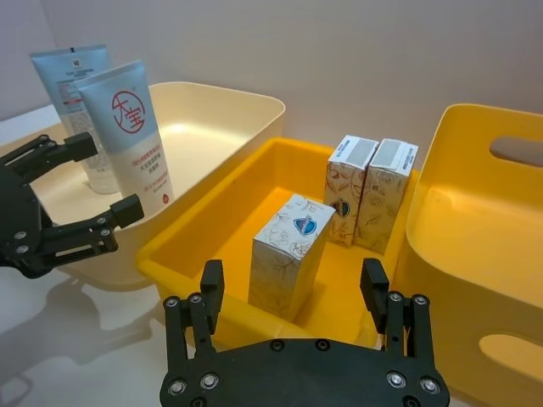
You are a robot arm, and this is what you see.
Work out how far the surface at (x=427, y=346) is from the camera's viewpoint. Give it in mm.

128mm, roughly.

Which of the two, the surface at (x=319, y=336) or the surface at (x=503, y=283), is further from the camera?

It's the surface at (x=503, y=283).

Is the surface at (x=482, y=265) at less than 200mm from the camera?

no

The surface at (x=203, y=172) — depth? Give it in mm.

486mm.

Are the camera and the surface at (x=526, y=357) separated by more than 200mm?

yes

What distance is there between the surface at (x=319, y=336) and the surface at (x=526, y=357)? Give it in mm.

I get 166mm.

